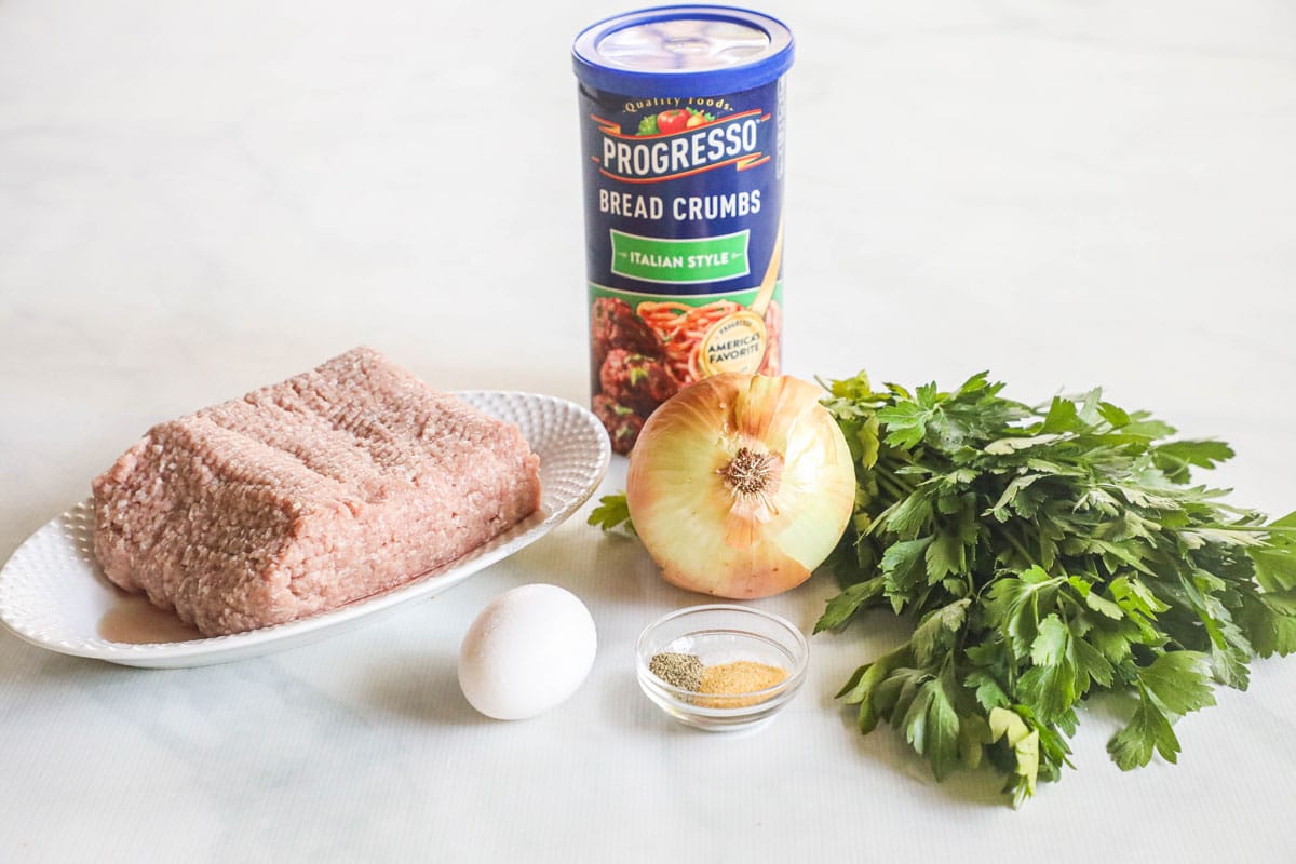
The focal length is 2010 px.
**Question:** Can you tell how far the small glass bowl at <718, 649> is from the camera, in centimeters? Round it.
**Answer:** 76 centimeters

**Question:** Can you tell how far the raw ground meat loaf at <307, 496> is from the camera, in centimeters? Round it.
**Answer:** 75 centimeters

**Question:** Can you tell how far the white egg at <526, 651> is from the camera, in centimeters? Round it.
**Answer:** 71 centimeters

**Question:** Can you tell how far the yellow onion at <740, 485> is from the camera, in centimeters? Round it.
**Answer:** 77 centimeters

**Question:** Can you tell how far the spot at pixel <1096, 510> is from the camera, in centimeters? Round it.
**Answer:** 76 centimeters

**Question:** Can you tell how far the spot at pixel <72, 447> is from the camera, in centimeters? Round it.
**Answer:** 93 centimeters

